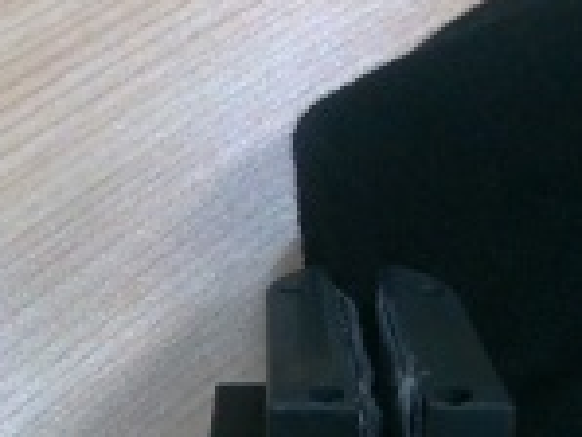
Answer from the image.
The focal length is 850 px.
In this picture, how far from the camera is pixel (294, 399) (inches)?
3.0 in
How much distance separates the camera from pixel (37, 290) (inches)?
4.7 in
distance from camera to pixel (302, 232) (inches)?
4.6 in
